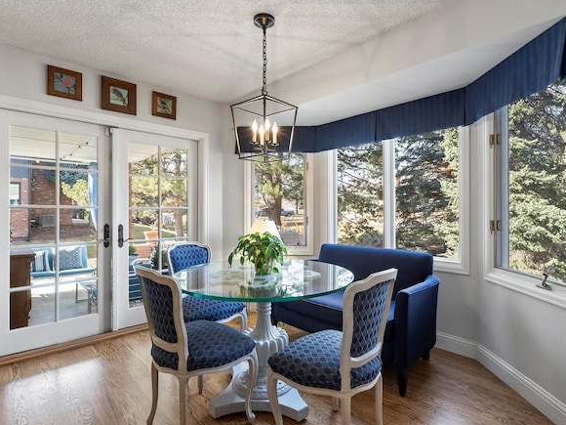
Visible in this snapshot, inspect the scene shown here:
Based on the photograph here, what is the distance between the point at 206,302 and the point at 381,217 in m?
1.95

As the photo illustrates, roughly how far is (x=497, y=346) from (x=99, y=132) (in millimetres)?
3862

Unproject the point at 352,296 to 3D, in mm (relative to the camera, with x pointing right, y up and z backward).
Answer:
(298, -356, -1375)

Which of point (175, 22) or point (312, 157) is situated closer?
point (175, 22)

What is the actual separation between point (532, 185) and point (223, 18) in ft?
7.75

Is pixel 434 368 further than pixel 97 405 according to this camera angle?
Yes

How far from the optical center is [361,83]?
8.35 feet

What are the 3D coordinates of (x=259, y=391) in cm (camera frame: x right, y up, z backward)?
(-15, -111, -203)

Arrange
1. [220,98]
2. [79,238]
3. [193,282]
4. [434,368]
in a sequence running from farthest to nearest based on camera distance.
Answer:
1. [220,98]
2. [79,238]
3. [434,368]
4. [193,282]

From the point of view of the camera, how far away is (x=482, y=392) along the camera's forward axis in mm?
2133

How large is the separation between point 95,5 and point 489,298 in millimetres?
3437

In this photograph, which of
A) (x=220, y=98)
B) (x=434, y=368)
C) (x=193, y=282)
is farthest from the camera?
(x=220, y=98)

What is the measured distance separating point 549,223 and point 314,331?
1810 mm

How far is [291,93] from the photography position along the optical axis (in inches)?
124

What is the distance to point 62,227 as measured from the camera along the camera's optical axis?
2.96 metres

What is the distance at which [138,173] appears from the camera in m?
3.38

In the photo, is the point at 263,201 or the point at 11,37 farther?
the point at 263,201

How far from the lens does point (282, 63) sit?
2.91 meters

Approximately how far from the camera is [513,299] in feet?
7.21

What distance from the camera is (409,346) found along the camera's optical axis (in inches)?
84.9

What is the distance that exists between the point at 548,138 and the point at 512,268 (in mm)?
932

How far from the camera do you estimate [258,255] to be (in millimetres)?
2101

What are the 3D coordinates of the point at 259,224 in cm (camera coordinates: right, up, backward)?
(-22, -11, -309)
